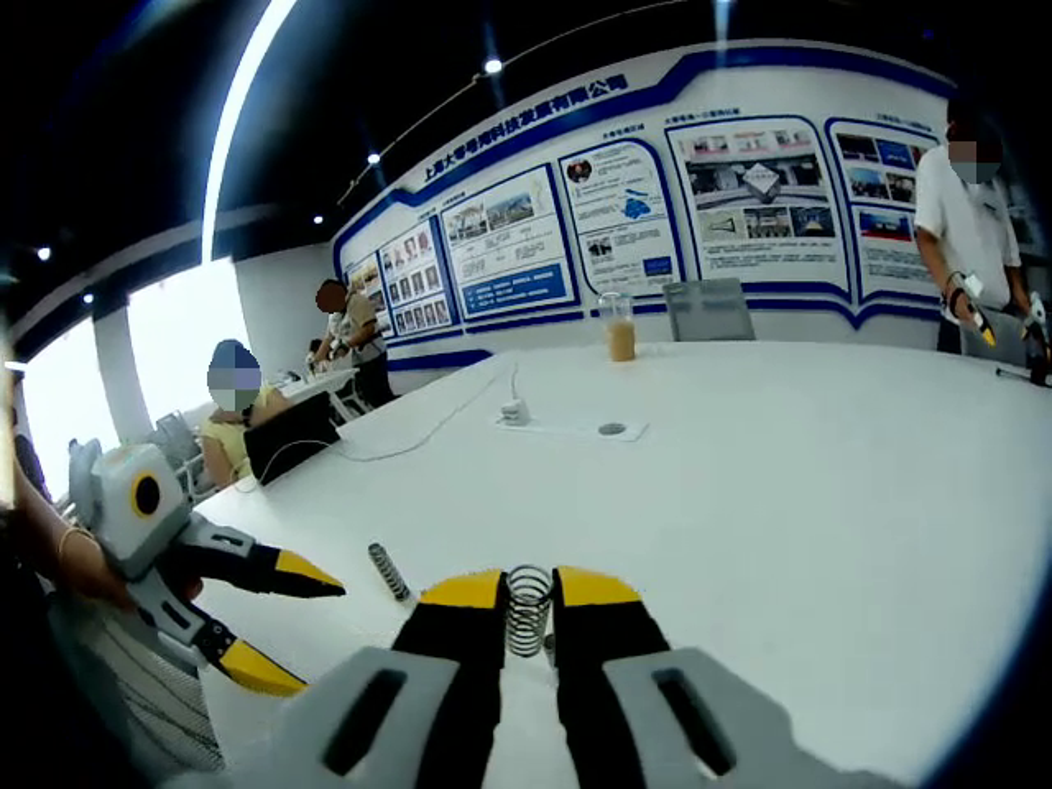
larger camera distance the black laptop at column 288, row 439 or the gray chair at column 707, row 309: gray chair
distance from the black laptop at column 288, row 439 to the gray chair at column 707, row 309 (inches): 68.8
